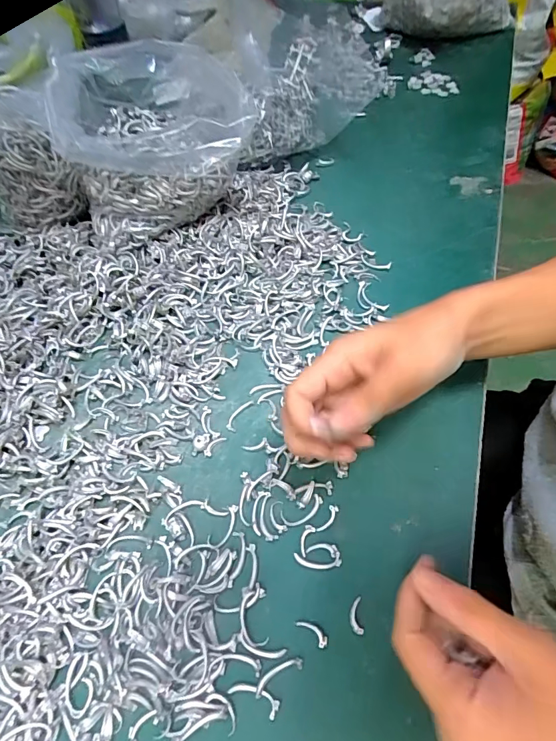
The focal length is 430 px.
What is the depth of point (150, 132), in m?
0.347
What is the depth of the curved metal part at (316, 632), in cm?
25.6
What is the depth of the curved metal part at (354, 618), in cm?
25.9
